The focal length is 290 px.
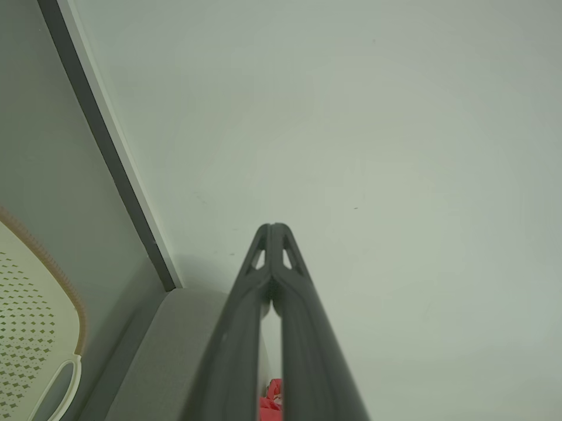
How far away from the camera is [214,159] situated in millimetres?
635

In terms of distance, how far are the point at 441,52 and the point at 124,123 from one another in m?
0.638

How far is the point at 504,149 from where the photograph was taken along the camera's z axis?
23.72 inches

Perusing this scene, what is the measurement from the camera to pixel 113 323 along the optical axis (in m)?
0.662

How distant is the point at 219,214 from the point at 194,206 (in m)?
0.063

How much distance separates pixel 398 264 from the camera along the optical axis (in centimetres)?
77.5

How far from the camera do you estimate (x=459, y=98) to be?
1.836 feet

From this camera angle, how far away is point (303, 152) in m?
0.624

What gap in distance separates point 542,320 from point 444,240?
40.1cm

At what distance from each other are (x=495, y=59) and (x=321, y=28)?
1.067 ft

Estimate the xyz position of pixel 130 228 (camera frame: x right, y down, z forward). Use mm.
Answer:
(-406, 48, 746)

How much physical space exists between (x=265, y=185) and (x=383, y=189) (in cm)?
27.3

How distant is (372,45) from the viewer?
1.712 feet

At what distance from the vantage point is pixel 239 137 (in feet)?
1.997

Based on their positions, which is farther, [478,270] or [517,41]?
[478,270]

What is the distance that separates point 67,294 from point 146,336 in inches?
12.50

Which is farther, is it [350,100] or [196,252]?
[196,252]

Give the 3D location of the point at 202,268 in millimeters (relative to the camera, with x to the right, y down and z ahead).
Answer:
(-224, 167, 801)

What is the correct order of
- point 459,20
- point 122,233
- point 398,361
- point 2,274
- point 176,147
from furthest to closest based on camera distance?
point 398,361 → point 122,233 → point 176,147 → point 459,20 → point 2,274

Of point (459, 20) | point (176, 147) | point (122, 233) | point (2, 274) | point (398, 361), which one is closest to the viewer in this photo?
point (2, 274)

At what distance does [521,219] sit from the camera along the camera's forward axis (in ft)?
2.167

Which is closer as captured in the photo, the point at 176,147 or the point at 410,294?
the point at 176,147

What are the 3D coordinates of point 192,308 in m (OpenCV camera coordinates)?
(-0.229, 0.255, 0.712)
